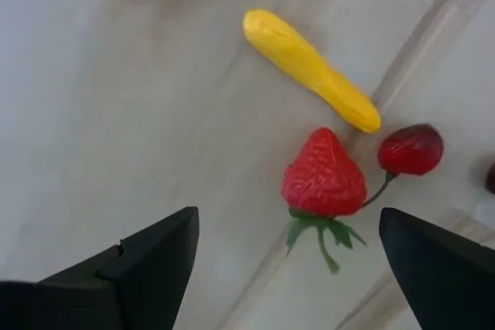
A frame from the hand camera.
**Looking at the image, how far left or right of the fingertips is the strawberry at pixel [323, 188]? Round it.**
right by 1 centimetre

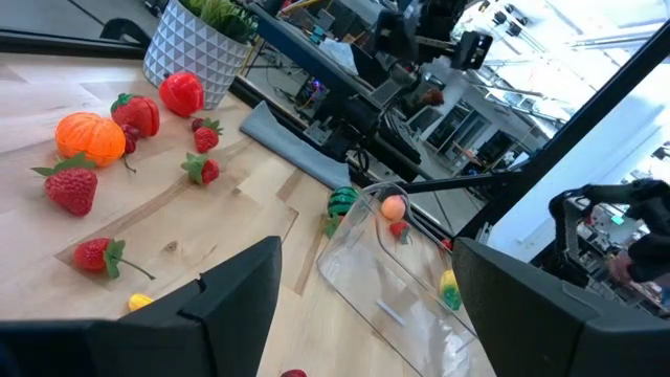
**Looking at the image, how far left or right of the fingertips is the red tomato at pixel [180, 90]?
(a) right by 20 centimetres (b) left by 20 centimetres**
b

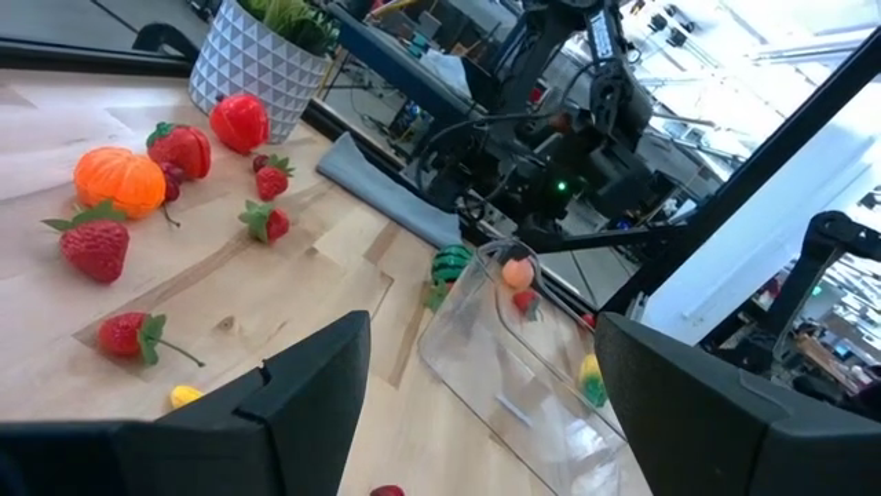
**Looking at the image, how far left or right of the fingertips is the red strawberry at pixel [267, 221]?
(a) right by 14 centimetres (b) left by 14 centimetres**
b

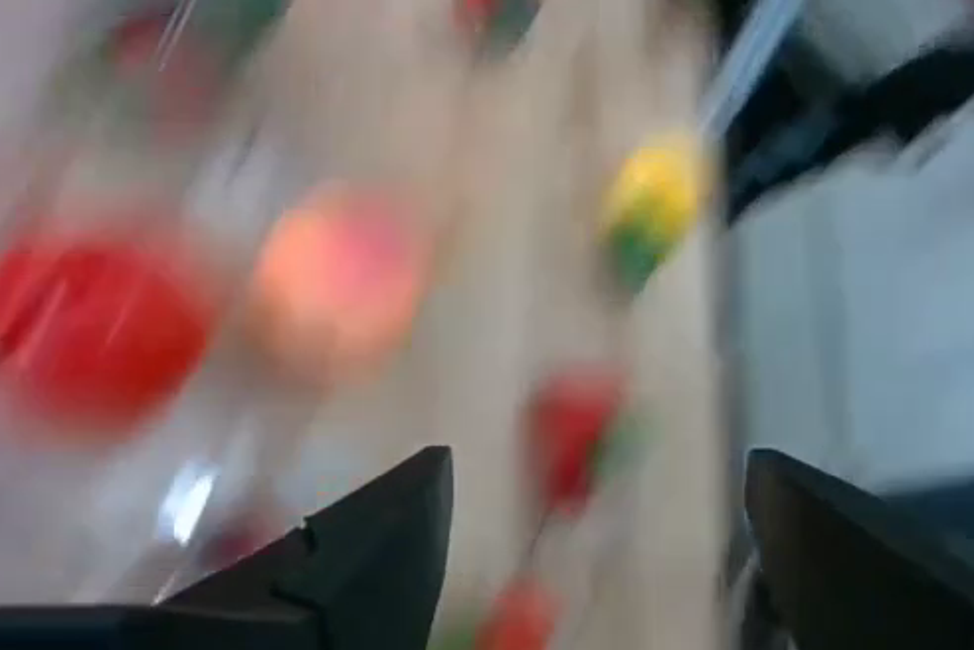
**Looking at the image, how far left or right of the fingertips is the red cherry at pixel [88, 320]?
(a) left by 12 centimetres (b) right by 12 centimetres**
a

